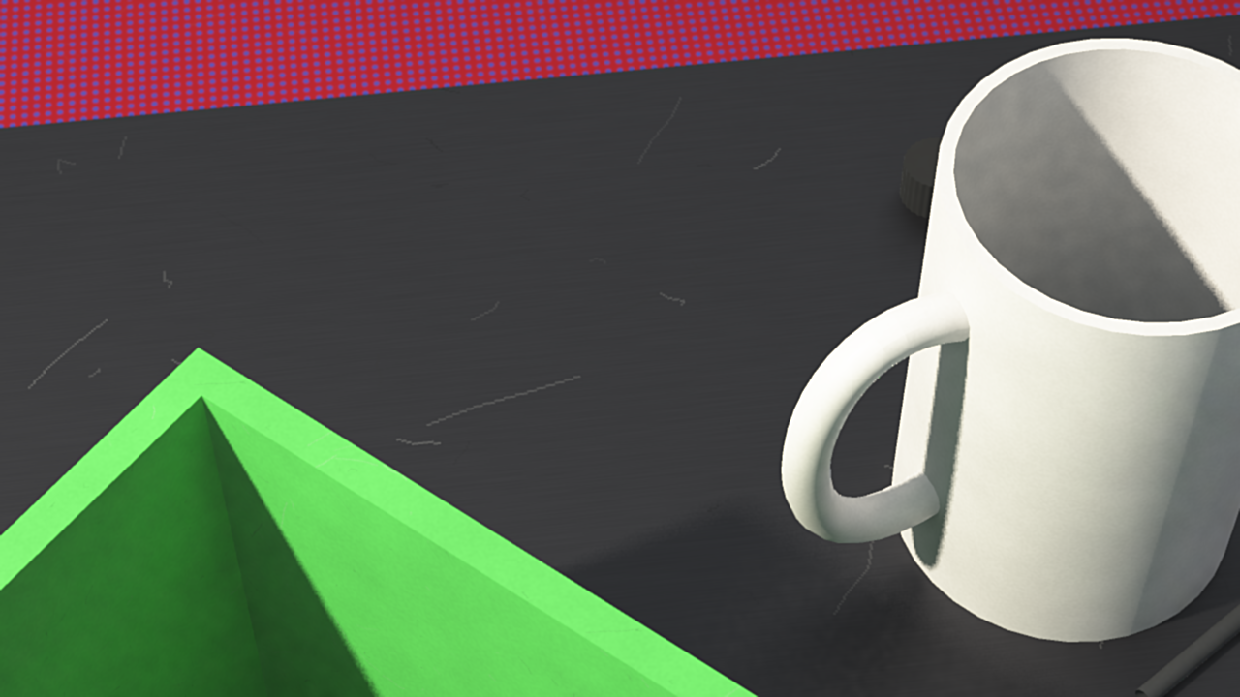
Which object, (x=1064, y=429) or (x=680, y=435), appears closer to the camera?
(x=1064, y=429)

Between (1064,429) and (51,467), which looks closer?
(1064,429)

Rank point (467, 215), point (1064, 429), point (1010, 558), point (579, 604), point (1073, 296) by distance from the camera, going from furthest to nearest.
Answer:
point (467, 215) > point (1073, 296) > point (1010, 558) > point (1064, 429) > point (579, 604)

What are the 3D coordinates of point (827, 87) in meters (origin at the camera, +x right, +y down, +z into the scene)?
(0.054, -0.068, 0.670)

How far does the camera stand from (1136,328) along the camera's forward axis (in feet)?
1.579

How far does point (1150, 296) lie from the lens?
1.907 ft

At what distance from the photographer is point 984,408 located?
51.8 centimetres

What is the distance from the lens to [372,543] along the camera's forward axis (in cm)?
45.7

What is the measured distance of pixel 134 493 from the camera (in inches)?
17.98

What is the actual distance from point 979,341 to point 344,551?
13.2 cm

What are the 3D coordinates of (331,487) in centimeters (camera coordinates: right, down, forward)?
(-5.1, 2.4, 45.2)

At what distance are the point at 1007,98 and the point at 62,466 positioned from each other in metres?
0.234

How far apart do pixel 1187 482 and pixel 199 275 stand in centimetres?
24.8

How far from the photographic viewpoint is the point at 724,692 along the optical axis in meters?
0.423

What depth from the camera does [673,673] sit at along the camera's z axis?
0.425m

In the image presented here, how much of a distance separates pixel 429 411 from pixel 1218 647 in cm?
18.8

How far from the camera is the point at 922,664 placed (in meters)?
0.564
